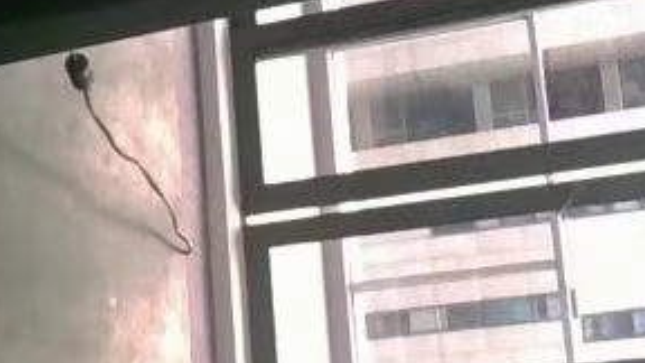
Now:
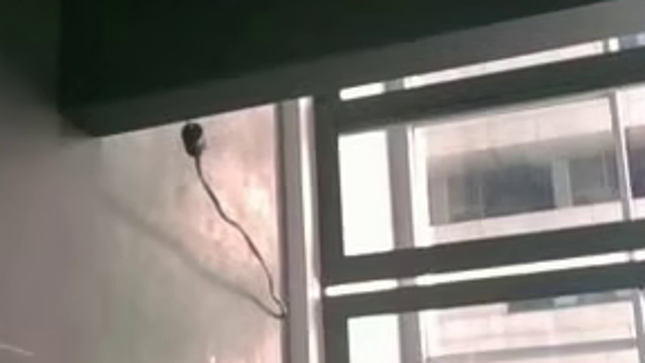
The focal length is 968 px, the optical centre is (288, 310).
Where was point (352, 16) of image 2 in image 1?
out of view
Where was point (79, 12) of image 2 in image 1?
out of view
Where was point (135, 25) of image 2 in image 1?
out of view
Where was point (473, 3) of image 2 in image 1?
out of view
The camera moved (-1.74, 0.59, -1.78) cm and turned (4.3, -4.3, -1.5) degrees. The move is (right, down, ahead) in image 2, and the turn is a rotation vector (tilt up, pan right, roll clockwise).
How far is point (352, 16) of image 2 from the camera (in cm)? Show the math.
In image 1: out of view, so can't triangulate
Depth by eye: about 45.2 cm
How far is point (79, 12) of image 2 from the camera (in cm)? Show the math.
In image 1: out of view, so can't triangulate
Depth by eye: about 50.2 cm
